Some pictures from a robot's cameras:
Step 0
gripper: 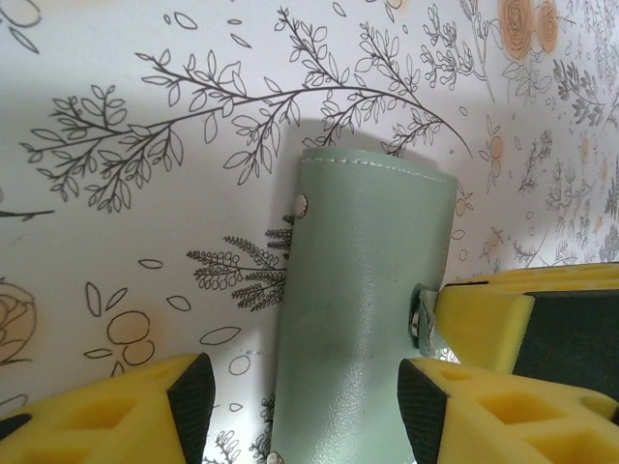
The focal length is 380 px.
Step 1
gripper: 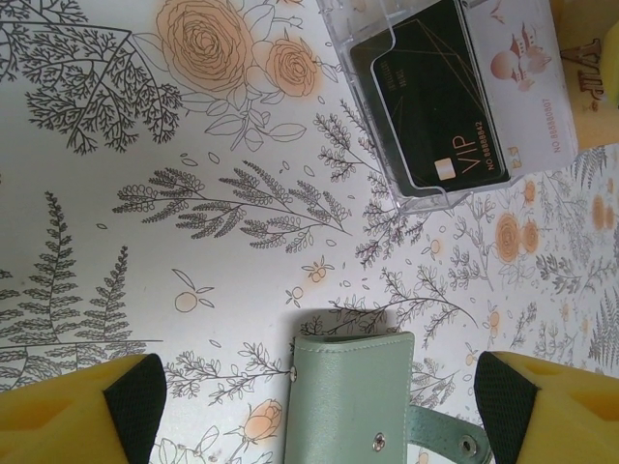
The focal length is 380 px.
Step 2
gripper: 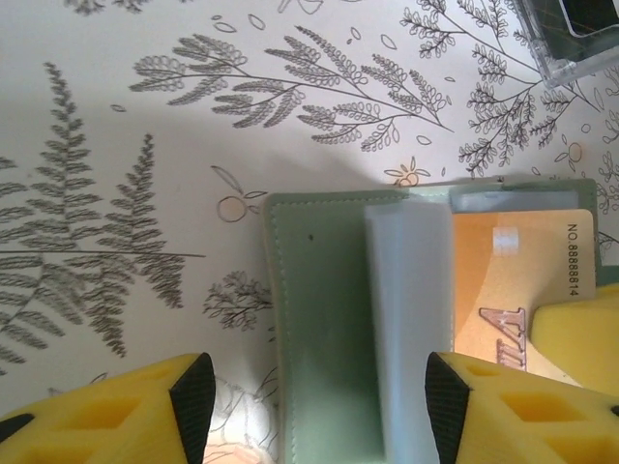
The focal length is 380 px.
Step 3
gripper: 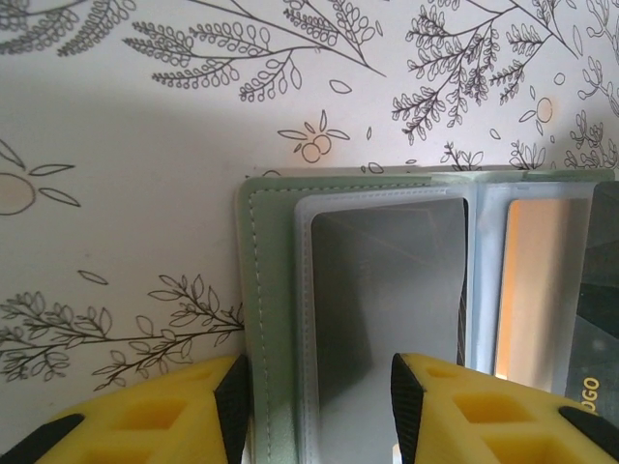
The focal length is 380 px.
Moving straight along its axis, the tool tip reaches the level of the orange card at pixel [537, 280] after 0.040 meters.
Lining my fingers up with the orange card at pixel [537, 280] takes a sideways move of 0.075 meters to the right.
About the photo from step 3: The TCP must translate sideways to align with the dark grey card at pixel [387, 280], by 0.018 meters to the right.
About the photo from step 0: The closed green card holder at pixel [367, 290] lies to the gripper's right.
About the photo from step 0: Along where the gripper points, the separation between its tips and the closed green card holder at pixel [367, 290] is 0.019 meters.
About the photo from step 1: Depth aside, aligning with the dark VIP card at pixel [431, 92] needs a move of 0.052 meters to the right and 0.055 meters up.
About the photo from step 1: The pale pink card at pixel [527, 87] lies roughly 0.149 meters from the fingertips.
